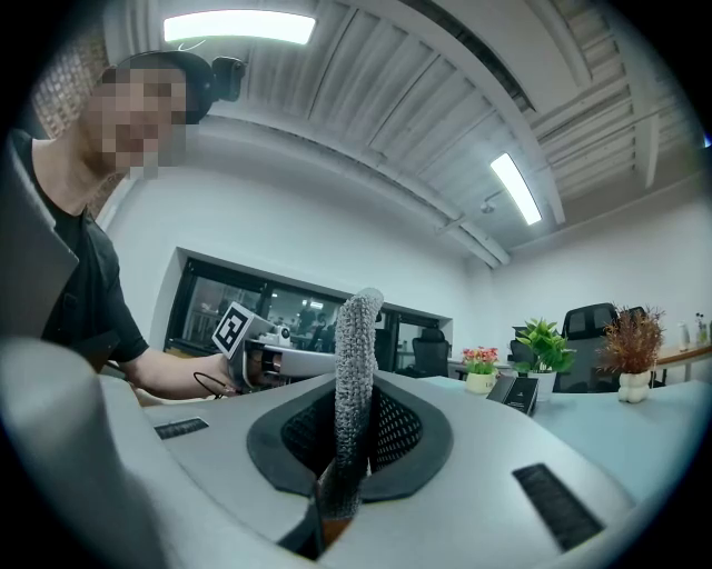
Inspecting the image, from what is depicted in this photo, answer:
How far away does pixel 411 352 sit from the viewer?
265.1cm

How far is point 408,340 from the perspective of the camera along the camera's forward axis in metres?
2.69

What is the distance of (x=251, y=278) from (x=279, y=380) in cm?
196.4

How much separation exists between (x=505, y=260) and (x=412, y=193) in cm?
252.2

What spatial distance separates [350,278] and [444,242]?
87.58 inches

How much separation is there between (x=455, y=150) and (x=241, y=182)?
2.77m

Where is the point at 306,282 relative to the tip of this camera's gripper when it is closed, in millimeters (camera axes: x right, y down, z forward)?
(-535, -66, 1712)

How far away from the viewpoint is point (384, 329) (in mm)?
2598

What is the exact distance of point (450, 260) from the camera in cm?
304.9

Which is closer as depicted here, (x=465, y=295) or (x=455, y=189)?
(x=455, y=189)

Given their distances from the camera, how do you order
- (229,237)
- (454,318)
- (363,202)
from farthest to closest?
(454,318) → (363,202) → (229,237)

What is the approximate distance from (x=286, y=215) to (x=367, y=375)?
2130mm

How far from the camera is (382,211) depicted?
2484 millimetres

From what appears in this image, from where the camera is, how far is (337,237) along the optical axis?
2.07 metres

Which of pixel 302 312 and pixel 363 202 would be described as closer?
pixel 302 312

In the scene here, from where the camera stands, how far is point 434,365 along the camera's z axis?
2.09m

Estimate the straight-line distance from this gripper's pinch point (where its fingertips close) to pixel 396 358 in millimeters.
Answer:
2648

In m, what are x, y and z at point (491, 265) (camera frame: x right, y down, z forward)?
(2.887, -0.405, 2.993)

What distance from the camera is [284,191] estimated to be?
1868 millimetres

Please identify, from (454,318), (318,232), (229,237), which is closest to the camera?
(229,237)

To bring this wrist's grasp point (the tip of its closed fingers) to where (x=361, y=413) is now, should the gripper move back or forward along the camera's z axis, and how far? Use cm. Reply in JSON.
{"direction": "back", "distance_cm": 3.7}

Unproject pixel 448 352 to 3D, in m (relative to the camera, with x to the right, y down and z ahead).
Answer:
(1.527, 1.127, 2.426)

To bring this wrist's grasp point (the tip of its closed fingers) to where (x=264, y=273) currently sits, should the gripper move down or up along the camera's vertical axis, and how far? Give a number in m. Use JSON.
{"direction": "up", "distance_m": 0.162}

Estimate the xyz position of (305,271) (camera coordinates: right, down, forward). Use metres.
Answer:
(-0.557, -0.137, 1.823)

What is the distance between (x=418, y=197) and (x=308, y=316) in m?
2.11

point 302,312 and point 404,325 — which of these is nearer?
point 302,312

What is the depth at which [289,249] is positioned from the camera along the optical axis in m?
1.79
